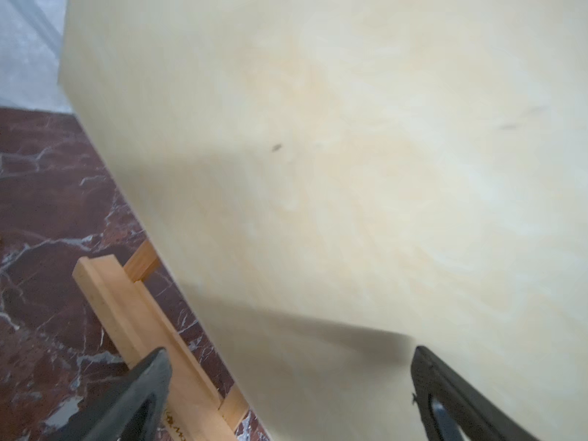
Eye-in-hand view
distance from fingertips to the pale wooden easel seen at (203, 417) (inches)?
Approx. 5.4 inches
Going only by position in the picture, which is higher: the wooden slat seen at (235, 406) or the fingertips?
The fingertips
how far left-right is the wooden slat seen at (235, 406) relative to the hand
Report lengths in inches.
1.7 inches left
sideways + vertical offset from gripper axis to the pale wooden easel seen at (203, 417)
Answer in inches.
2.5 inches left, then 4.5 inches down
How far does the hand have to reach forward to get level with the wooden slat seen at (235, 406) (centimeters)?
Approx. 4.4 centimeters
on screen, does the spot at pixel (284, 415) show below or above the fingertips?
Below
